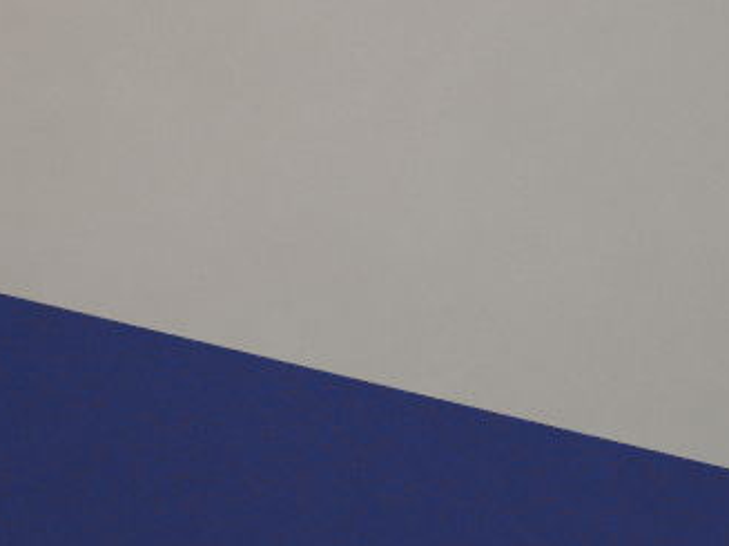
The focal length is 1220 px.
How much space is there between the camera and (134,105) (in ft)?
1.49

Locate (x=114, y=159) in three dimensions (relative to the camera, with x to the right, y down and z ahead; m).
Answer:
(-0.094, -0.043, 0.474)

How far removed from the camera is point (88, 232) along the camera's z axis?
50.2 centimetres

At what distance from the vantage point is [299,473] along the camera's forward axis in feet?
5.91

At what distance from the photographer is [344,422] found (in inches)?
67.20

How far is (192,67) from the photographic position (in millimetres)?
437

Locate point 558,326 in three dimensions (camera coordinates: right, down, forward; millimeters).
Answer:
(73, 20, 458)

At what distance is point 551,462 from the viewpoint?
5.361 ft

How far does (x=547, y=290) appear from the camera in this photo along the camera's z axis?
0.45 meters

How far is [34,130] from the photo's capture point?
0.48 meters

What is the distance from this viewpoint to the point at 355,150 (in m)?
0.44

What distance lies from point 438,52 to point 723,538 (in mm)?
1376

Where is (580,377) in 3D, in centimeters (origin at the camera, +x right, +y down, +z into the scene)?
(8.4, 4.1, 47.0)
